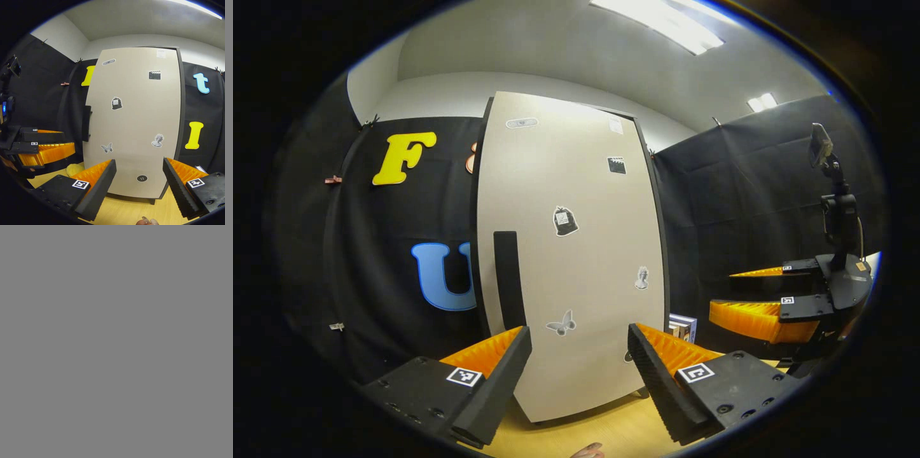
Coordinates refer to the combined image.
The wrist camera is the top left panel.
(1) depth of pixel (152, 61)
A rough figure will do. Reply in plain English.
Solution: 0.30 m from the camera.
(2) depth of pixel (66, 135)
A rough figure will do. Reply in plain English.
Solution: 0.97 m from the camera.
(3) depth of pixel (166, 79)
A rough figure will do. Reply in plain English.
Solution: 0.27 m from the camera.
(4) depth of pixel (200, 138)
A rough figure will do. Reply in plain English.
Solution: 0.57 m from the camera.
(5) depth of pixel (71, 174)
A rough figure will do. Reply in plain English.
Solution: 0.52 m from the camera.
